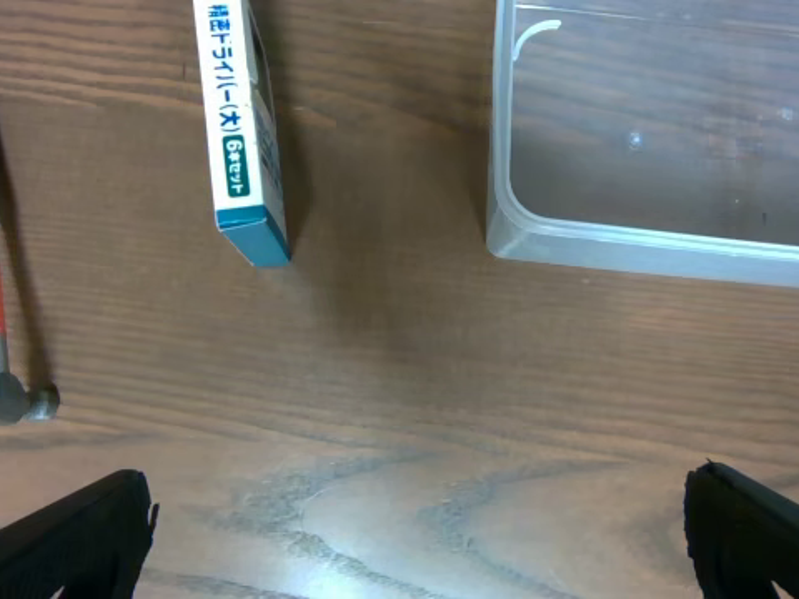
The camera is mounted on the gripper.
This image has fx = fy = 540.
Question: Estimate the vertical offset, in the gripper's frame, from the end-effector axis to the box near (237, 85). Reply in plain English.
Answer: In the wrist view, the vertical jog that puts the tool tip in line with the box near (237, 85) is 5.3 cm up.

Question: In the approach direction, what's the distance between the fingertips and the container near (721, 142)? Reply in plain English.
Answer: Counting only the direction the gripper points, the container near (721, 142) is ahead of the jaw tips by 26.4 cm.

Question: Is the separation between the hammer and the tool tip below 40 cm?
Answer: yes

